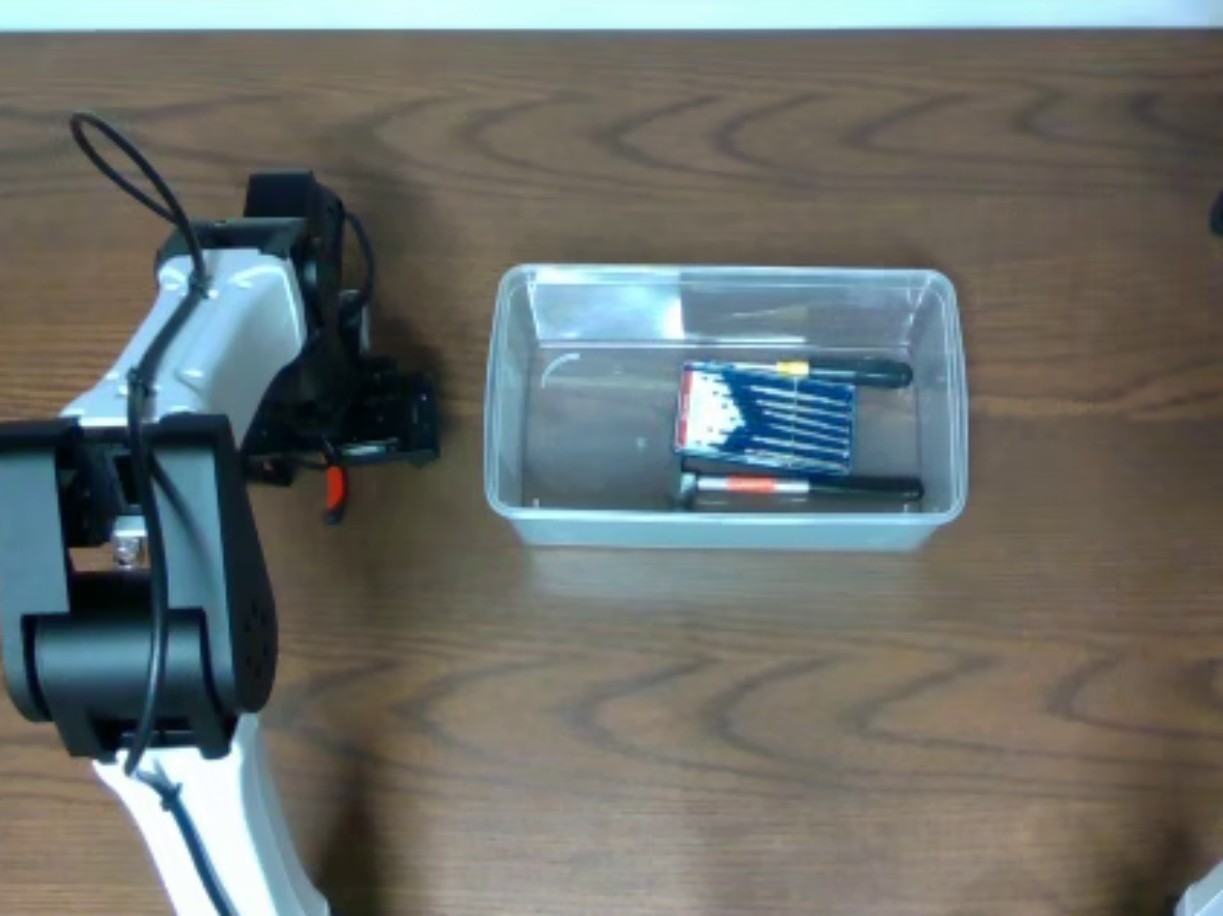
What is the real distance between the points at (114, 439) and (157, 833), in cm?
18.1
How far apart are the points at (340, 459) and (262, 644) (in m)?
0.32
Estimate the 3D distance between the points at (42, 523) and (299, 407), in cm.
31.1
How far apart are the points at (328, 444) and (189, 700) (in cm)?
34.8
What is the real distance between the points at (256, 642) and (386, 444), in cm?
31.7
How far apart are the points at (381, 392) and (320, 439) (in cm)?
5.2
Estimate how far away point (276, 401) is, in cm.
80.5
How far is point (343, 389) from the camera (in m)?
0.82
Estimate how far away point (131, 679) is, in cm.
52.6
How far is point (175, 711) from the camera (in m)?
0.54
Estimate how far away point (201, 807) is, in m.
0.58
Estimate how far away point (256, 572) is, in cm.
56.1
